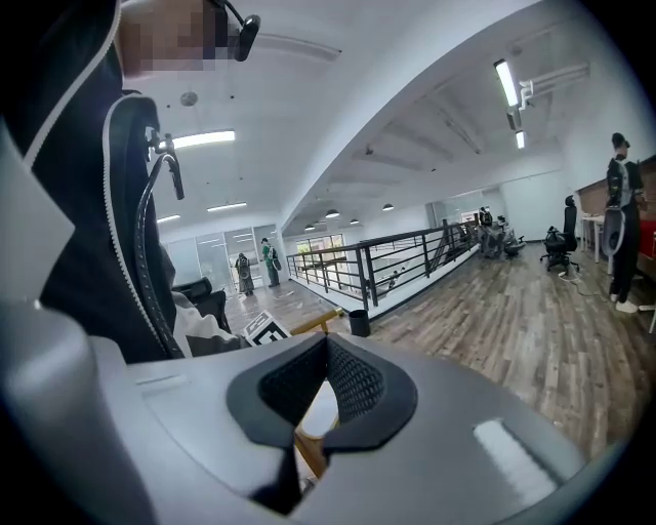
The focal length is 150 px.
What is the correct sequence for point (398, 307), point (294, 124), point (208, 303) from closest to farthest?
point (208, 303) < point (398, 307) < point (294, 124)

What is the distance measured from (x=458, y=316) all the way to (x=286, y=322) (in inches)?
96.37

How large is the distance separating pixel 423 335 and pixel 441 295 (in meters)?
1.06

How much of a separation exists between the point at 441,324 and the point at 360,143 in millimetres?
2213

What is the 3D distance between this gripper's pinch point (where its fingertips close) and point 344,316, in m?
2.29

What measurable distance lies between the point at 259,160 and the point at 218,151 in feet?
3.46

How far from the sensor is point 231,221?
5088 mm

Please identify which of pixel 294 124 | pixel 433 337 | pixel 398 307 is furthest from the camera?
pixel 294 124

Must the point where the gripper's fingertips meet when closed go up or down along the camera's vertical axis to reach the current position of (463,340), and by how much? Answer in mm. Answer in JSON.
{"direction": "down", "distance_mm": 723}

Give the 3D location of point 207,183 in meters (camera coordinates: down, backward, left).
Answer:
(-2.187, -3.727, 3.656)

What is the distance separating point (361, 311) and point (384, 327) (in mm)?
353

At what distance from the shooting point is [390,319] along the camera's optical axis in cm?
181.8

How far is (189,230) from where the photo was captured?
14.569 ft

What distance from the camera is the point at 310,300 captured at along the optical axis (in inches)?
125.45

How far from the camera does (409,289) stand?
2.39 meters

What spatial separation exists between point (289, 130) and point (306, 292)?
12.034 ft

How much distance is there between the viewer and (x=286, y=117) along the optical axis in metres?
2.24

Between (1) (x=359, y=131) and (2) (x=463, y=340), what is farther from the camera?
(1) (x=359, y=131)

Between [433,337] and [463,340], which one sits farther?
[433,337]

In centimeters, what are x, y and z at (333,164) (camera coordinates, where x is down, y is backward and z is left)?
(-124.7, -195.2, -6.7)

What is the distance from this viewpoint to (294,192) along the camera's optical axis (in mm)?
3727

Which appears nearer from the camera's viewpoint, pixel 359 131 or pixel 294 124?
pixel 359 131

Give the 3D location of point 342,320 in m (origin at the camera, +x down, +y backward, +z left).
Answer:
(0.931, -2.118, -0.202)

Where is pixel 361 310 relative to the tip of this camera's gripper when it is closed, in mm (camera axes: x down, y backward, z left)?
(583, -1618, -385)

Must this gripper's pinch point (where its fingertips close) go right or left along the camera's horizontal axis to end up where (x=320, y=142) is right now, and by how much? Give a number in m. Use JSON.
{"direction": "left", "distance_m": 0.127}

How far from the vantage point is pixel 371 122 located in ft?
3.91

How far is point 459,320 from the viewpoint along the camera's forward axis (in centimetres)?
133.2
